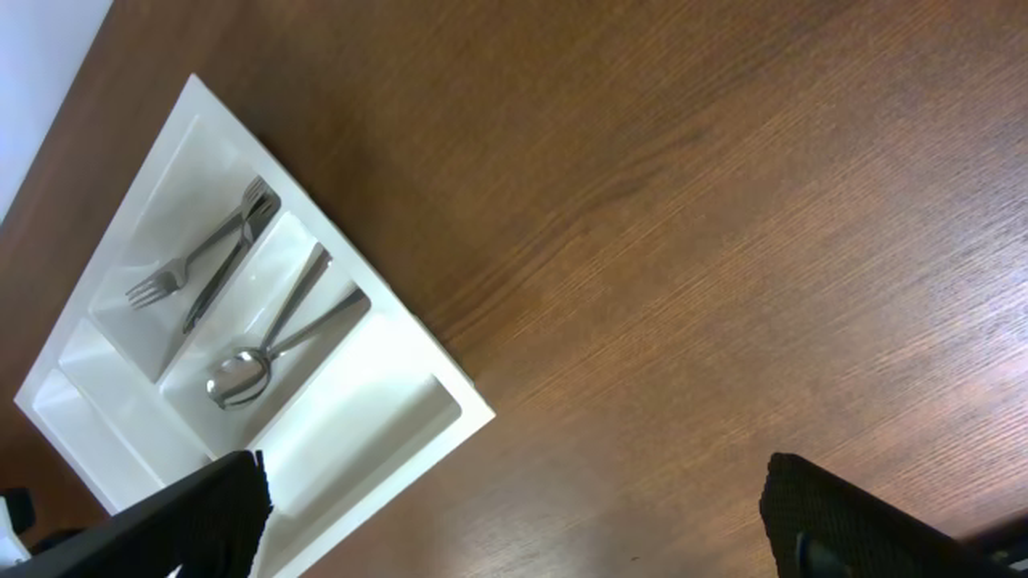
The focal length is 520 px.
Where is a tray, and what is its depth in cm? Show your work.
Location: (370, 408)
Edge pixels: (105, 236), (358, 524)
Size in pixels = √((358 - 105)² + (524 - 236)²) = 383 px
True size ≈ 32.7 cm
Depth = focal length × true size / size in pixels = 520 × 32.7 / 383 = 44.4 cm
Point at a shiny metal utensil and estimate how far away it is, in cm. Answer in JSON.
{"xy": [169, 278], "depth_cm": 48.5}
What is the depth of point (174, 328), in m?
0.50
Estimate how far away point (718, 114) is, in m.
0.33
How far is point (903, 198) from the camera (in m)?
0.30
